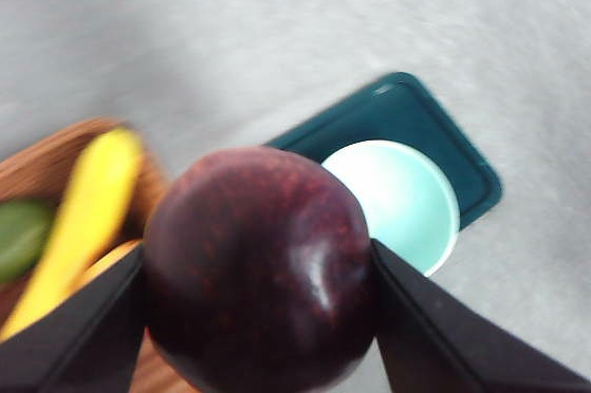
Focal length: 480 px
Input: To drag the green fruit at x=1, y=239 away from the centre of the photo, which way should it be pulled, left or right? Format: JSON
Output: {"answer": "left"}
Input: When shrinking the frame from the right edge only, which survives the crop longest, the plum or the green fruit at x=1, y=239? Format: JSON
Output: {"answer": "the green fruit"}
